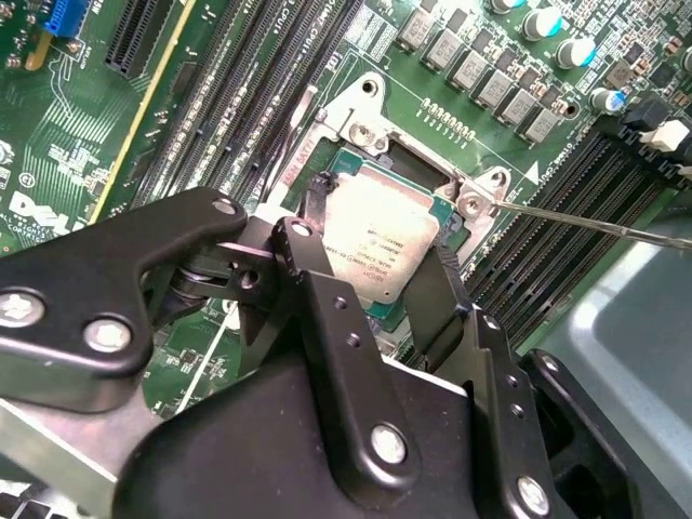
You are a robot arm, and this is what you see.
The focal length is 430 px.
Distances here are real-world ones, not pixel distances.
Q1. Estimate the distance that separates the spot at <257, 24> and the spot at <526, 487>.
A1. 5.3 inches

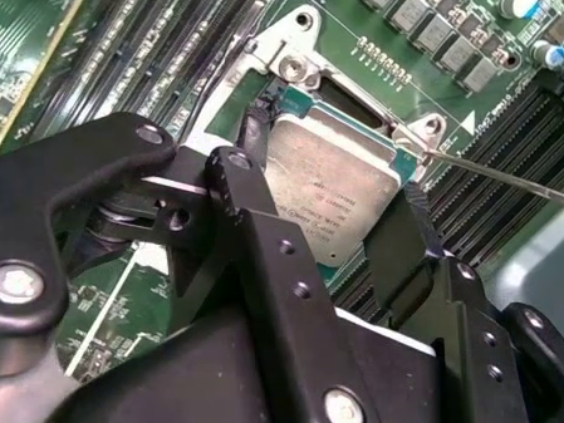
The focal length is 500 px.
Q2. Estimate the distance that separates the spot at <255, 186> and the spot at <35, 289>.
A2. 2.1 inches

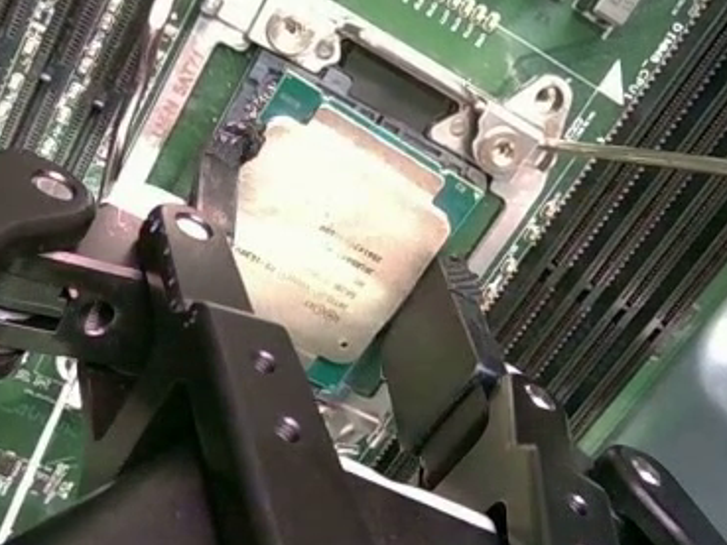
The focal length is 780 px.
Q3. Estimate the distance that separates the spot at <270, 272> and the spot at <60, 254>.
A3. 2.1 inches

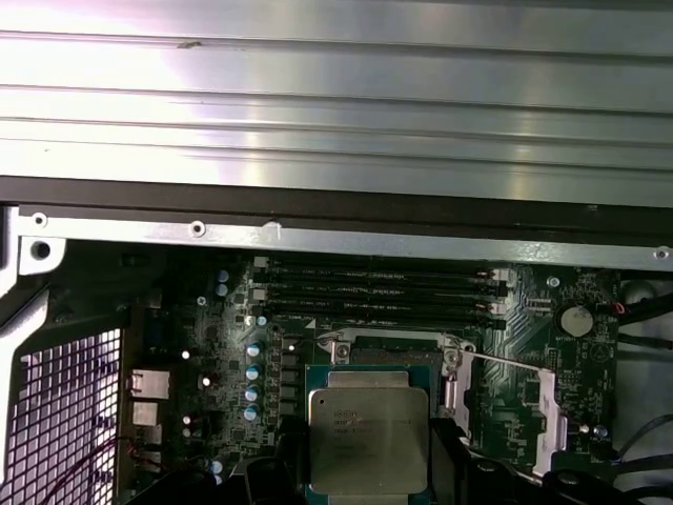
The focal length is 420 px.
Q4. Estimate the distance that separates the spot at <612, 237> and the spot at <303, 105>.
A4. 9.2 inches

